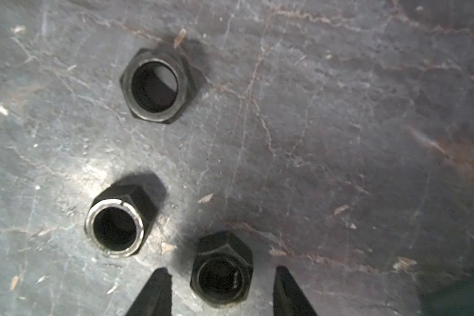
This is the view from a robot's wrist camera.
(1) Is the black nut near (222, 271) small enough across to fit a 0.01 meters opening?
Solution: no
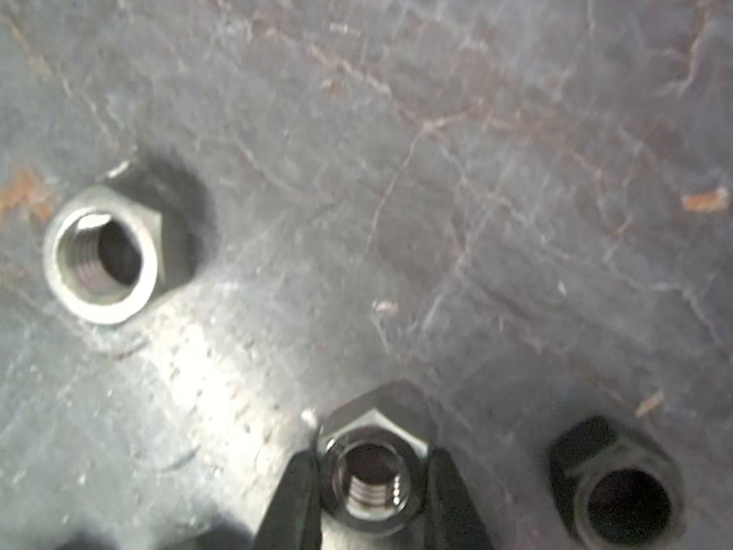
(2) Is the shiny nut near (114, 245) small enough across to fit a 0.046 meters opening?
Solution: yes
